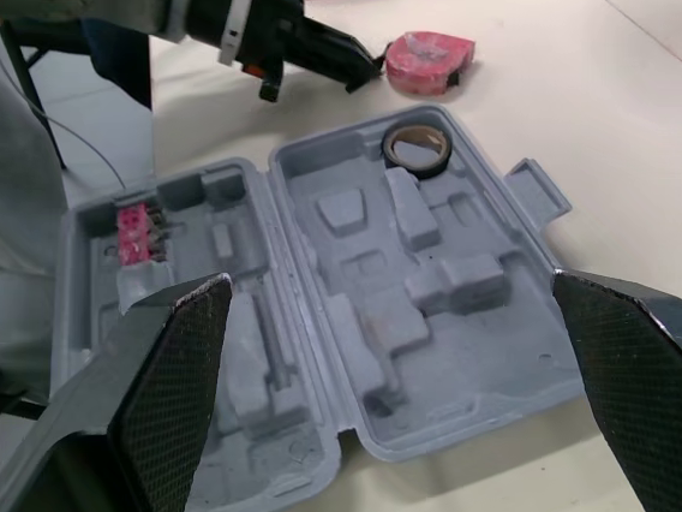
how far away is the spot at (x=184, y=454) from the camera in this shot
7.5 cm
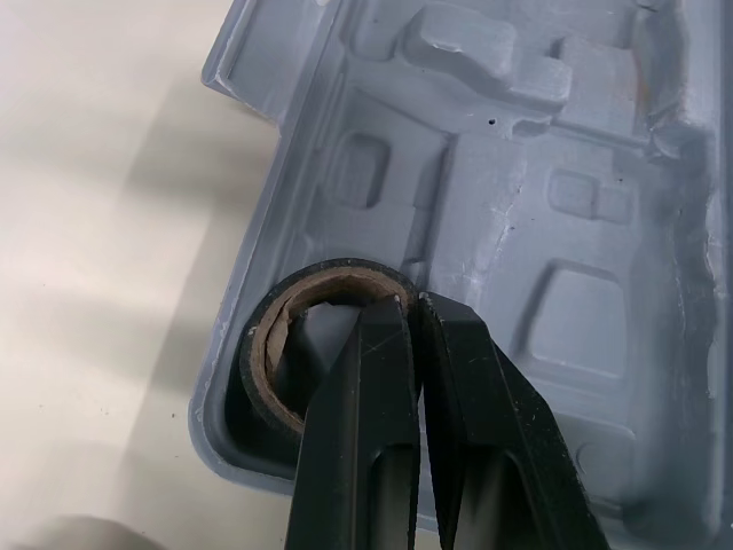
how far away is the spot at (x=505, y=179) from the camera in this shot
12.9 cm
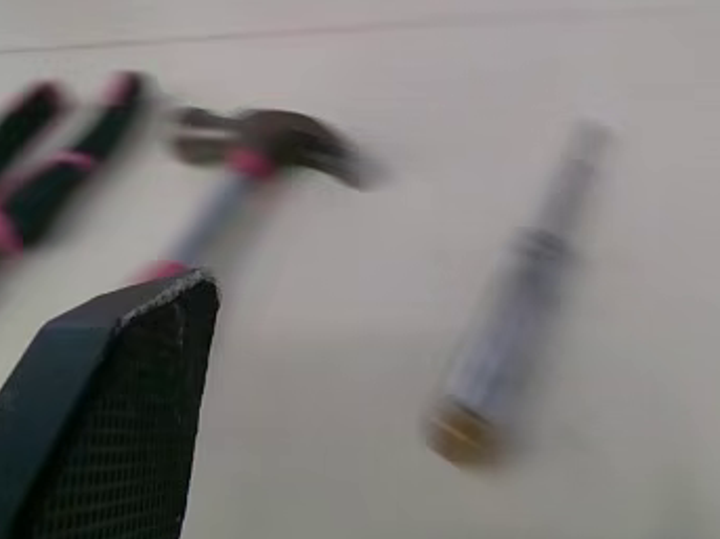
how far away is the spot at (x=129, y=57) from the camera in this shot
36.2 cm
